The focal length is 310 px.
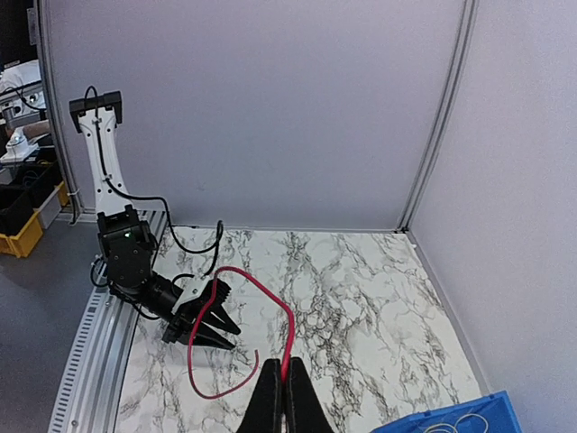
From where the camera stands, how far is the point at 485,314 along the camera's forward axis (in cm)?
55.7

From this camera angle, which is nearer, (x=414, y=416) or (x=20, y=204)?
(x=414, y=416)

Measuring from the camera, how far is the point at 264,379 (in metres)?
0.08

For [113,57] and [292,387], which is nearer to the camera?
[292,387]

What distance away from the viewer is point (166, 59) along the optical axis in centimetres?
62.6

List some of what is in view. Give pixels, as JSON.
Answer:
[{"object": "red wire", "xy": [290, 329]}]

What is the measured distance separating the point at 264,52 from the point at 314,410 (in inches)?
27.95

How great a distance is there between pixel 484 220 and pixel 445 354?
307 millimetres

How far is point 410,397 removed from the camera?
48.7 cm

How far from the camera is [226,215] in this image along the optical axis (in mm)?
900

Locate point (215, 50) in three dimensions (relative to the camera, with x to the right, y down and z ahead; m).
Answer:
(-0.147, -0.371, 0.627)

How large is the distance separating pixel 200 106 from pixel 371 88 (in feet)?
1.38

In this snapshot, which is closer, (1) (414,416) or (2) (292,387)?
(2) (292,387)

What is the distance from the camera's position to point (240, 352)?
54.9 cm

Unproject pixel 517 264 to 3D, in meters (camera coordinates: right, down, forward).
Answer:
(0.462, 0.098, 0.481)

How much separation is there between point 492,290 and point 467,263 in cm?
10.8

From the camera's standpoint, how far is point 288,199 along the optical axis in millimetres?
882

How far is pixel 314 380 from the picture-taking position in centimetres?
51.4
